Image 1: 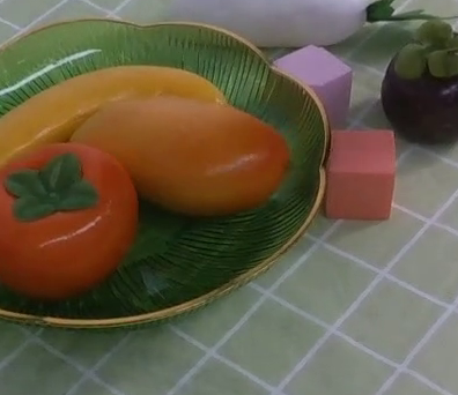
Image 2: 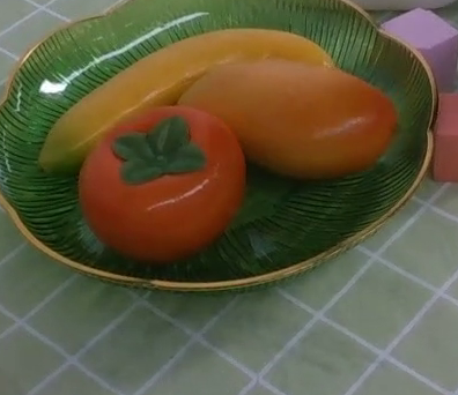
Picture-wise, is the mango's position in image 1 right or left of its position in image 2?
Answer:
left
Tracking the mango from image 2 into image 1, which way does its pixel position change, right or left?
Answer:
left
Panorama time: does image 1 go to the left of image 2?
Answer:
no
